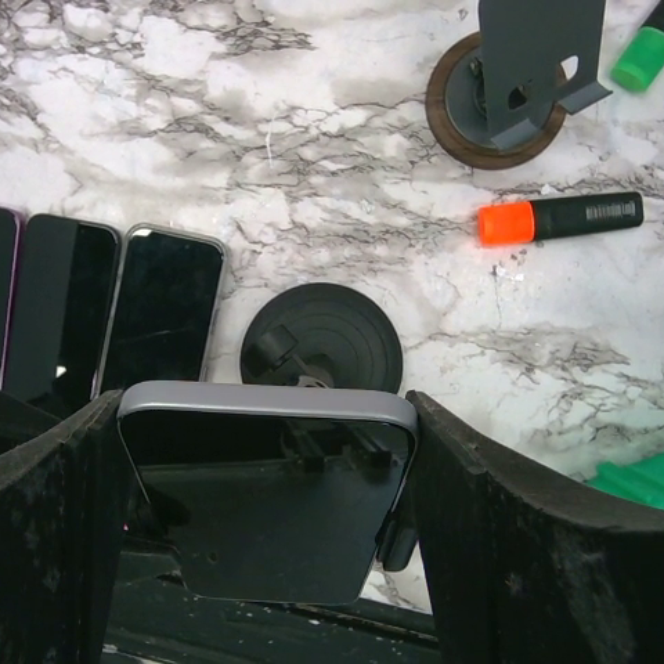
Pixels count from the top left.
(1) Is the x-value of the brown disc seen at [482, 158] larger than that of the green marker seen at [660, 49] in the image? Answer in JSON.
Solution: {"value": "no"}
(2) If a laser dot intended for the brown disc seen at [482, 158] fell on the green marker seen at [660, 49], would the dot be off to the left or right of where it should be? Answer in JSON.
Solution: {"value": "right"}
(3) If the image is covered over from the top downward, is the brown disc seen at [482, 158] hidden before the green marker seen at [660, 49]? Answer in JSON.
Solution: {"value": "no"}
